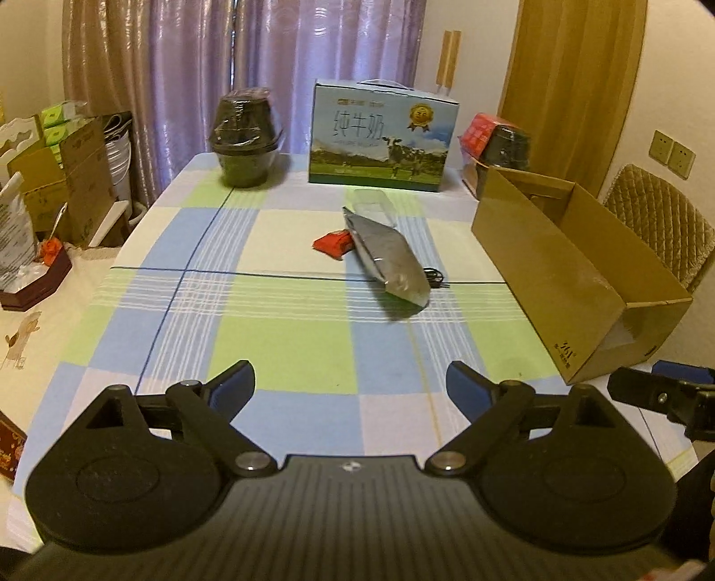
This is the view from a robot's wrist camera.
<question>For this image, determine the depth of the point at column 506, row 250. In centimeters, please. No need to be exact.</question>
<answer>Somewhere near 46 cm.</answer>
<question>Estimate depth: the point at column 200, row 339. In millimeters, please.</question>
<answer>Somewhere near 329 mm.</answer>
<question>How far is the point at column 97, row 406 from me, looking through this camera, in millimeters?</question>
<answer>It's roughly 69 mm from the lens.</answer>
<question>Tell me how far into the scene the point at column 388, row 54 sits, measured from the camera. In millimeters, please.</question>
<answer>Depth: 1218 mm.</answer>
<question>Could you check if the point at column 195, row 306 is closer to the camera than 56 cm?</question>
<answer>yes</answer>
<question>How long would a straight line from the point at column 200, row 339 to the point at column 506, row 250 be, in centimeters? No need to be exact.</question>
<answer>Roughly 43 cm in a straight line.</answer>
